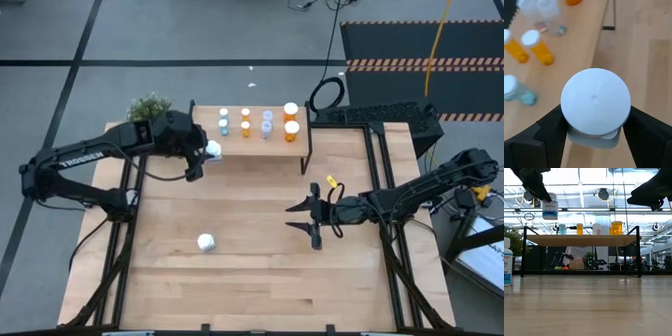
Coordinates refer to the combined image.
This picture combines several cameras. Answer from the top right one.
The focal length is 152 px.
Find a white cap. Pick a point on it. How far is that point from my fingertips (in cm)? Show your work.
Where the fingertips would meet: pixel (594, 111), depth ≈ 11.0 cm
White cap: pixel (595, 105), depth ≈ 8.0 cm
Ahead = object depth − fingertip depth = 8.0 − 11.0 = -3.0 cm
Right of the fingertips ≈ -0.2 cm
Down from the fingertips ≈ -0.9 cm
Total distance = √(ahead² + right² + down²) = √((-3.0)² + (-0.2)² + (-0.9)²) = 3.1 cm
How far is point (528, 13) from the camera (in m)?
0.254
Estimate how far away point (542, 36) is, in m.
0.285
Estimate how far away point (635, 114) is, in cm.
8.5
